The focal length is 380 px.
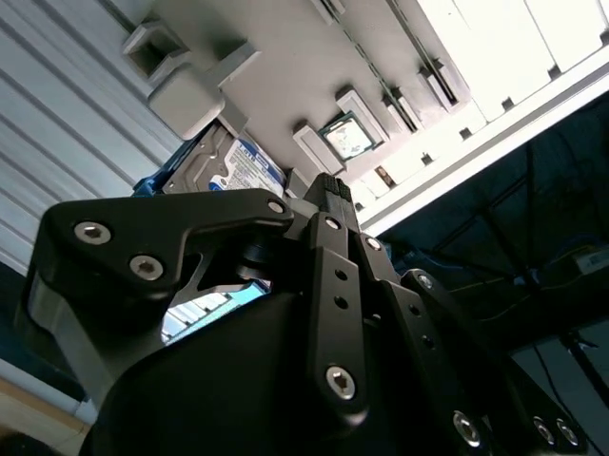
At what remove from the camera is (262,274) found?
116 mm

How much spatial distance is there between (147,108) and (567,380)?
171.2 centimetres

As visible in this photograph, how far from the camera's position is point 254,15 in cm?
28.8

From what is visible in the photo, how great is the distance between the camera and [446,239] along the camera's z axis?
4.448 ft

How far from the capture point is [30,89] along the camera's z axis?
1.101 feet

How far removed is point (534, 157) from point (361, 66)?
1121 mm

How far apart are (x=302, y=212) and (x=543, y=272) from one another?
159.1cm

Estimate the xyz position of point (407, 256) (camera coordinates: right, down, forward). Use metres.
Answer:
(0.387, 0.111, 1.397)

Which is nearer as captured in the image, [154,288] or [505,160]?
[154,288]

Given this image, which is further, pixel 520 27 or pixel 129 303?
pixel 520 27

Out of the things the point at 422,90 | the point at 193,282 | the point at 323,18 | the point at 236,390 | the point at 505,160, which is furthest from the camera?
the point at 505,160

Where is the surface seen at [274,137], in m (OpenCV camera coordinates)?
(-0.026, -0.080, 0.340)

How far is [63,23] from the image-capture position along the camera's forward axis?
304mm

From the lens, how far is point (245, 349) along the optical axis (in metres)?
0.07

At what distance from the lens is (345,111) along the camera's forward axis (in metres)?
0.32

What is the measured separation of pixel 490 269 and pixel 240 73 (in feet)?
3.38

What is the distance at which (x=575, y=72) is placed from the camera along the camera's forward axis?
11.98 inches

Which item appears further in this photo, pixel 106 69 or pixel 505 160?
pixel 505 160

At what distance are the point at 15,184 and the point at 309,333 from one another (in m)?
0.44

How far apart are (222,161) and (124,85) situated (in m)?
0.14

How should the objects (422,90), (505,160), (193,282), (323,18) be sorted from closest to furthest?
(193,282) < (323,18) < (422,90) < (505,160)

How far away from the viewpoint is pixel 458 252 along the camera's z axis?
1.38 meters

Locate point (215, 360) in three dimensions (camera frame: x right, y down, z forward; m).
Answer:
(-0.015, 0.024, 0.066)
